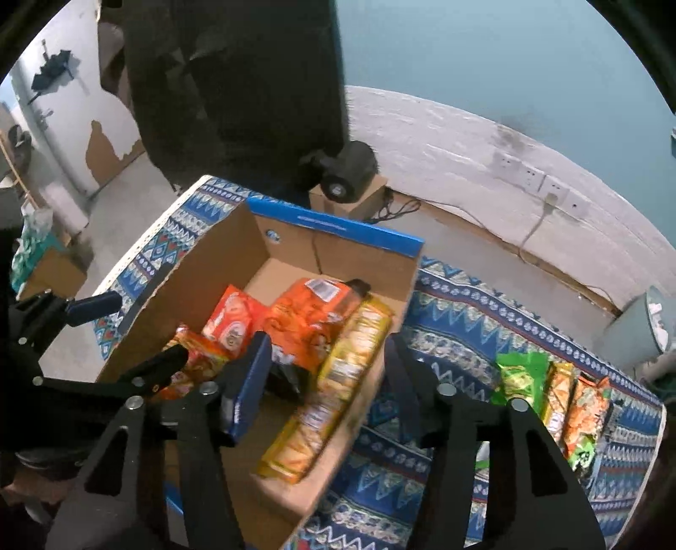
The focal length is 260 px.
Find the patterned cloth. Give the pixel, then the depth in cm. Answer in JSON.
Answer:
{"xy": [456, 312], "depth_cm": 28.1}

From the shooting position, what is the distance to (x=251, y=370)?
8.9 centimetres

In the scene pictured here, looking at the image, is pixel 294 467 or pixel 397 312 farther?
pixel 397 312

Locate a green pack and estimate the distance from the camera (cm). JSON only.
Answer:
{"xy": [521, 376], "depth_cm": 18.2}

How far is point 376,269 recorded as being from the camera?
29.1 centimetres

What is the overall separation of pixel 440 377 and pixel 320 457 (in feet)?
0.490

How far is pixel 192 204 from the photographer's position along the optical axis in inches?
18.30

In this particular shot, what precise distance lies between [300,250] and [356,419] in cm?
21.6

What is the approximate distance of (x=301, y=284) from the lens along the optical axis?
27.0cm

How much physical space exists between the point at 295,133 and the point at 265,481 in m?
0.771

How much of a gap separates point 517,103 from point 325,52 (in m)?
0.544

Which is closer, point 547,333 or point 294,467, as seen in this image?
point 294,467

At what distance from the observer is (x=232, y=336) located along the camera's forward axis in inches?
10.67

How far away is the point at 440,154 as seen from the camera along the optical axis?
2.309ft

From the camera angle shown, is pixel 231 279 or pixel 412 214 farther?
pixel 412 214

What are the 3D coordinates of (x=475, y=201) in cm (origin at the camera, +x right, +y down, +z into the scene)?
(49.3, -24.1, 74.4)

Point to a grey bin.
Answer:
(638,330)

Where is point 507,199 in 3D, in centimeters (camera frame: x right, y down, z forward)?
(56.7, -23.4, 65.5)

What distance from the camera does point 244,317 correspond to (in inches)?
11.21

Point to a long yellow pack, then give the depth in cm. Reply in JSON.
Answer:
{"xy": [333, 389], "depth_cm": 23.9}

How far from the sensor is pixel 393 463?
0.199m
